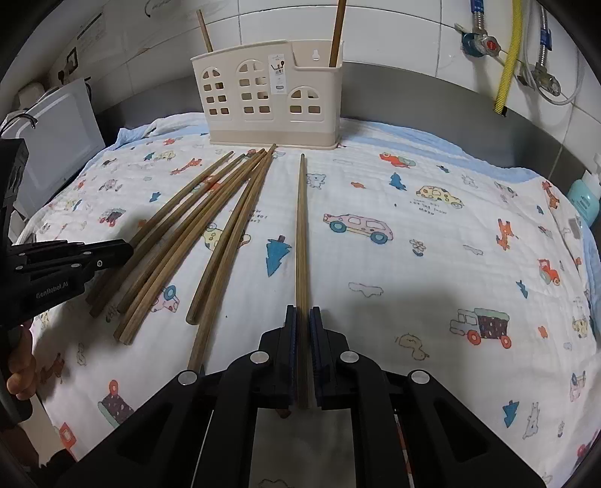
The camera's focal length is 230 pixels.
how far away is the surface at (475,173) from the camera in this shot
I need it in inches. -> 9.6
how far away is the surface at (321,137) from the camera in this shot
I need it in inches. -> 10.2
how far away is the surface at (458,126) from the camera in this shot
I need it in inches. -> 10.6
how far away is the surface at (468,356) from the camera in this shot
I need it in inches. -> 4.1
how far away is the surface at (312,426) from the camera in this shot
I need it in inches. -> 3.6
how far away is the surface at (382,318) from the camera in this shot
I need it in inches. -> 5.0
